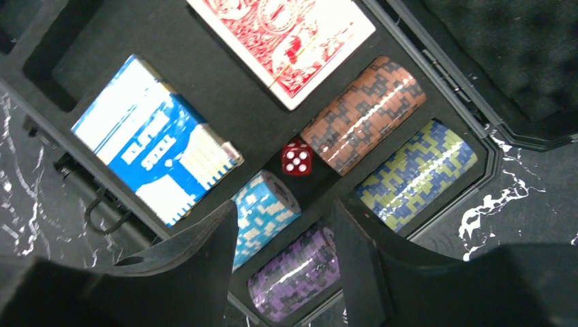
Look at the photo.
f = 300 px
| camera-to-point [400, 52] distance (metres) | 0.175 |
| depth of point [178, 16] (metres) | 0.178 |
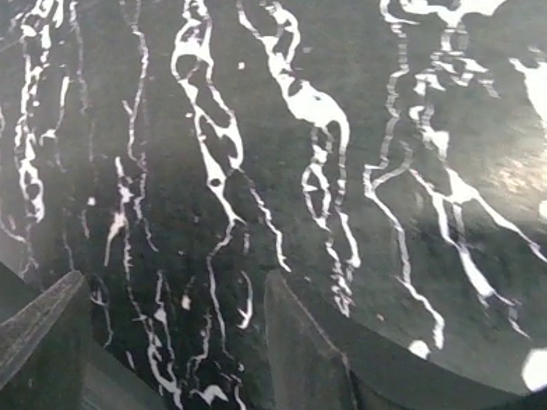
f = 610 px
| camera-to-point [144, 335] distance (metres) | 0.332 |
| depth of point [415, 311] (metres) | 0.244 |
